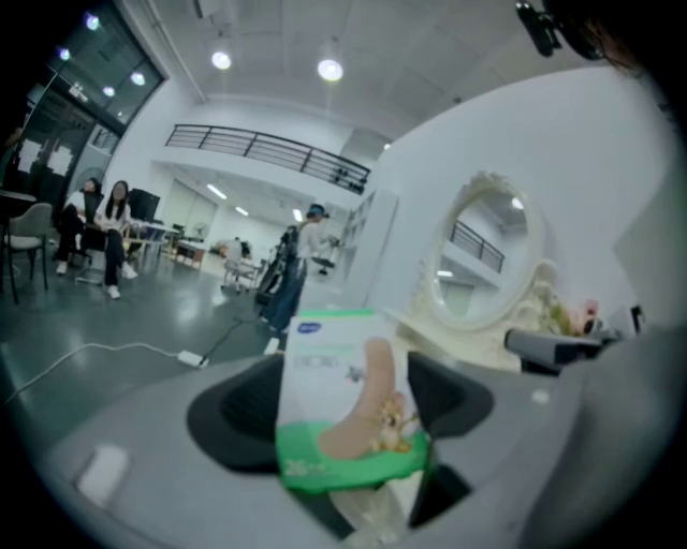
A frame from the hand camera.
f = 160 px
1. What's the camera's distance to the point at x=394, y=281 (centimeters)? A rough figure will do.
Its depth is about 119 cm.
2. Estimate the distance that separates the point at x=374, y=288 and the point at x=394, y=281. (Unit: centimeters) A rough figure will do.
Looks like 31 cm.
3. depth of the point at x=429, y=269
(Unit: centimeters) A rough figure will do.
Around 77 cm.
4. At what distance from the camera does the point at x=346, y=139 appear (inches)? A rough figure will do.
144 in.
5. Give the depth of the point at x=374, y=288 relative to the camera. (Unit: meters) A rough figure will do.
Estimated at 1.47 m.
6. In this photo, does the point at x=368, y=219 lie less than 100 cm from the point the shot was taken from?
No.
